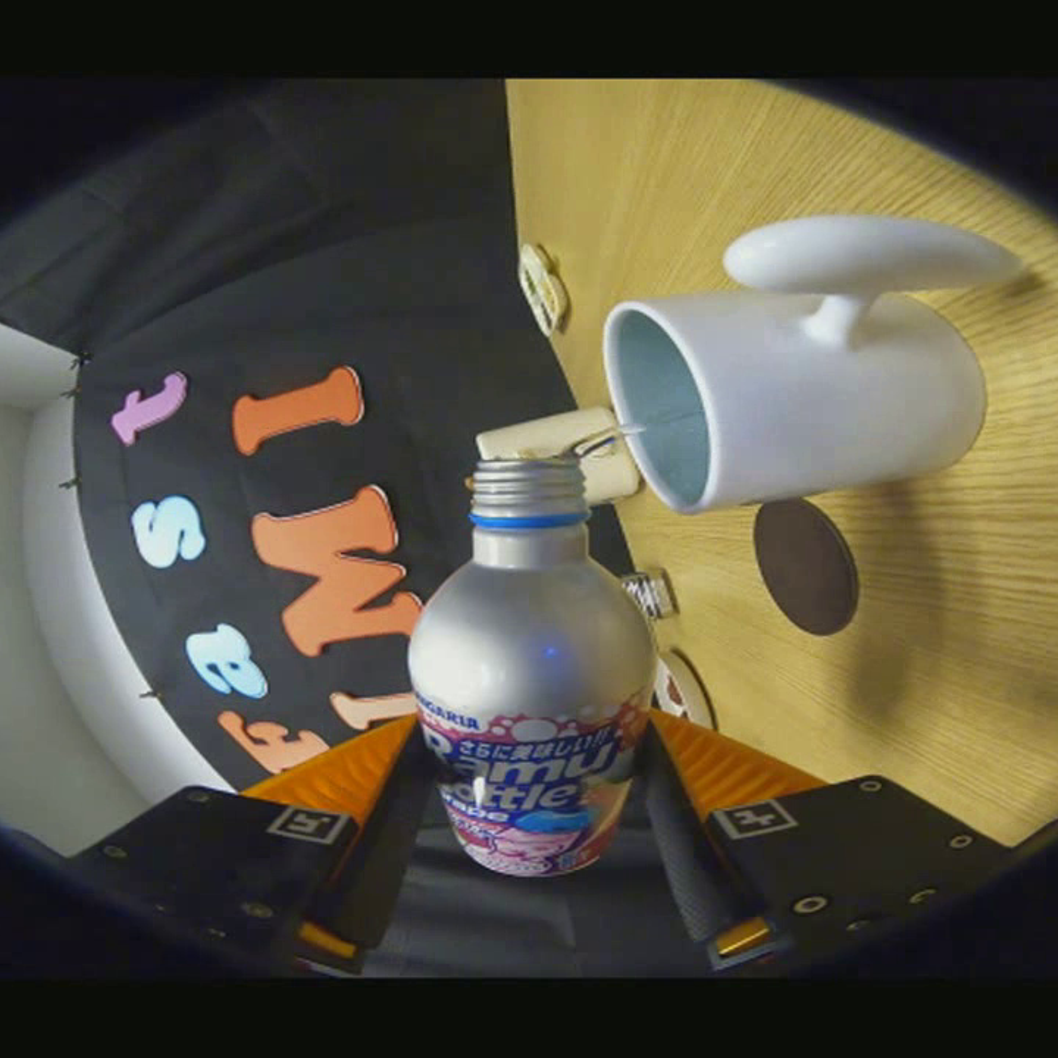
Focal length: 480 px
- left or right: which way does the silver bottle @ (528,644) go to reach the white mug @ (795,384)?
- Right.
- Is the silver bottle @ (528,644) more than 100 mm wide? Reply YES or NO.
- NO.
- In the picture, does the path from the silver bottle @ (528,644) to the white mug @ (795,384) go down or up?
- Up.
